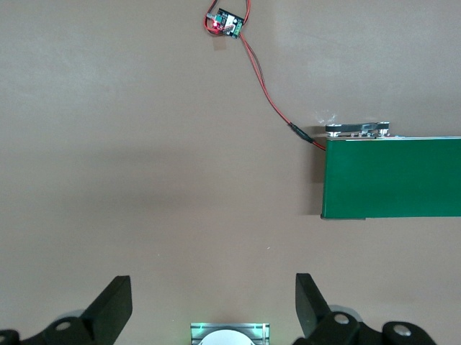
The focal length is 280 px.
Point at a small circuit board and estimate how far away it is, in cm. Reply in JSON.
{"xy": [226, 21], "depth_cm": 49.3}
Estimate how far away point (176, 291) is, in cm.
66.3
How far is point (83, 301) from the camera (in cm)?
67.8
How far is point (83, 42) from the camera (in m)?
0.518
